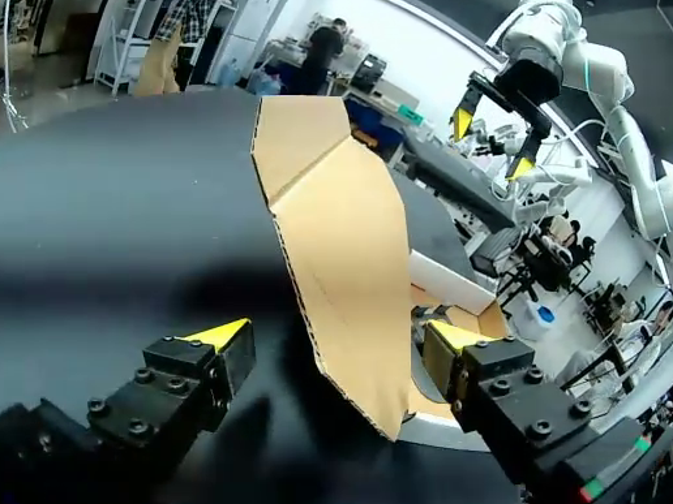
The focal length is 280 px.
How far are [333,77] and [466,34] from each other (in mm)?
2397

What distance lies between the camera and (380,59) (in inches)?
140.90

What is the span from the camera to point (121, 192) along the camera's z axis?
196 mm

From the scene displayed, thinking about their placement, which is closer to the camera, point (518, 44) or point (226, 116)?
point (518, 44)

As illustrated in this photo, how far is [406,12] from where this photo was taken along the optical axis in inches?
126.49

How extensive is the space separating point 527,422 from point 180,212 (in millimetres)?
269

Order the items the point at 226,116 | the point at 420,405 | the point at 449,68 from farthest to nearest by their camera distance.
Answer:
the point at 449,68 → the point at 226,116 → the point at 420,405

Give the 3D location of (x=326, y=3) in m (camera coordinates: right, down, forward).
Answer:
(-0.195, -4.362, 3.376)

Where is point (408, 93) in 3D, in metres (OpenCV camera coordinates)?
(1.241, -2.689, 4.015)

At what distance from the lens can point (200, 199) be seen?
248mm

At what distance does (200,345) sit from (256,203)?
23.1cm

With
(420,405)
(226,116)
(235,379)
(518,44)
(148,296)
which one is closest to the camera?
(235,379)

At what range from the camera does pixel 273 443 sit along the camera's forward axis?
127mm

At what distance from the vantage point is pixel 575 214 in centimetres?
419.7

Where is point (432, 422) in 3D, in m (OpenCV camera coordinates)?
(0.058, 0.107, 0.139)

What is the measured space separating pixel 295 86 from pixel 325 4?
1.88 metres

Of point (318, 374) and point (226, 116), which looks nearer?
point (318, 374)

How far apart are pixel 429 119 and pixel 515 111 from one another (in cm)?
464.6

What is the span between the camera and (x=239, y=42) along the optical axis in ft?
9.67

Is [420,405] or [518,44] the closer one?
[420,405]

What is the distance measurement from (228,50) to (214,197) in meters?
4.02

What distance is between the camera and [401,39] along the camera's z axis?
3524mm

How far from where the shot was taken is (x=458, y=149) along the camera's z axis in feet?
13.26
